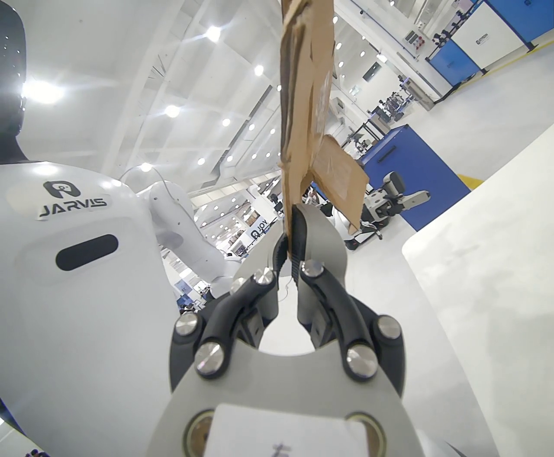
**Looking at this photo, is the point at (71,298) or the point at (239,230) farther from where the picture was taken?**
The point at (239,230).

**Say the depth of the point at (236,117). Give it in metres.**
About 5.13 meters.

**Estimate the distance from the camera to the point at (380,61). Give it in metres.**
About 5.29 meters.

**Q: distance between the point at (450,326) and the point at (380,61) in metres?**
About 6.87 meters.

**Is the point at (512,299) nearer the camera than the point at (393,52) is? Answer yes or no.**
Yes.

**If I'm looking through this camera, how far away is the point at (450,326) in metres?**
About 0.34 meters.

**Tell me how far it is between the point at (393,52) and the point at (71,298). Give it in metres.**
About 5.98 meters.

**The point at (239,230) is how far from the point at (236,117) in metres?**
About 2.94 meters.

